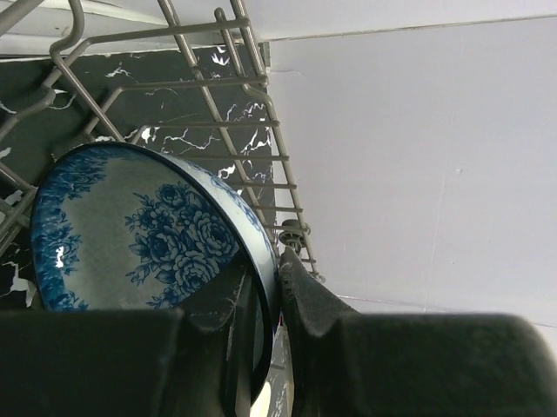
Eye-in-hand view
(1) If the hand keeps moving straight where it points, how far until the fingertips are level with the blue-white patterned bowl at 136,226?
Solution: 0.012 m
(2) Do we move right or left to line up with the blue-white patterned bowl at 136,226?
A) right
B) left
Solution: B
